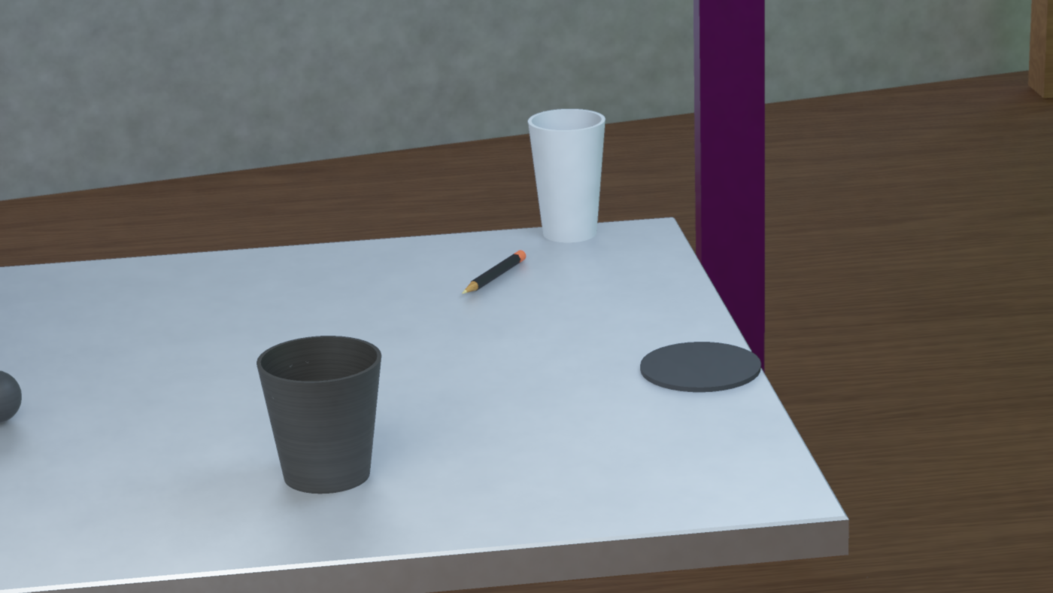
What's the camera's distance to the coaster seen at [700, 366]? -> 1.89 meters
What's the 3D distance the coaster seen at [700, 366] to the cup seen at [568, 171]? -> 0.32 meters
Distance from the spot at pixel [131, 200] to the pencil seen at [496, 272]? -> 2.70 meters
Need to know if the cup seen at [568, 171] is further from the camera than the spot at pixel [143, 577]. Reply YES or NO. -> YES
